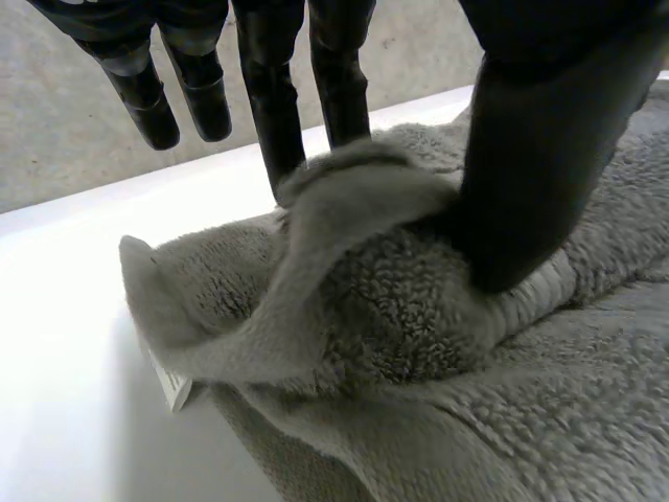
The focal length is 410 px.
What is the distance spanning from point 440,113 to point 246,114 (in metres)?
0.30

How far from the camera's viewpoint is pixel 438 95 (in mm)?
794

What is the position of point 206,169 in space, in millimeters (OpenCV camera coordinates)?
(-163, -107, 516)

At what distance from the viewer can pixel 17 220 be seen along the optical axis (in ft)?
1.42

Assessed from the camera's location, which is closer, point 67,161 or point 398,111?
point 67,161

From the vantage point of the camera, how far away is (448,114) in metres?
0.62

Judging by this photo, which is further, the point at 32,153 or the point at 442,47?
the point at 442,47

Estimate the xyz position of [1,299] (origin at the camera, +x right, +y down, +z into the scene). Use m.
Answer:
(-0.220, 0.030, 0.268)

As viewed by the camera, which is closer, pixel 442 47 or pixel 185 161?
pixel 185 161

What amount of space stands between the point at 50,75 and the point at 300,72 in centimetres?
33.7

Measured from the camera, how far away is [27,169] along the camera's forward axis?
499mm

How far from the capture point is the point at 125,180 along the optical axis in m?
0.55

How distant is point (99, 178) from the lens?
1.780 feet

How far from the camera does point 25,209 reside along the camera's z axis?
485mm

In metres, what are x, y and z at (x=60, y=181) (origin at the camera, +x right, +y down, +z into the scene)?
(-0.352, -0.094, 0.520)

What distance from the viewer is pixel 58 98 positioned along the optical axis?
0.50m

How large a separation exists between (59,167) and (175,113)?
0.535 feet

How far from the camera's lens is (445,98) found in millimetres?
750

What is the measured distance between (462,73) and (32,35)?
717 millimetres

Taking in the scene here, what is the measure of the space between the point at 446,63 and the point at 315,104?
1.016ft

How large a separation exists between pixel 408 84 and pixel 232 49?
33.9cm
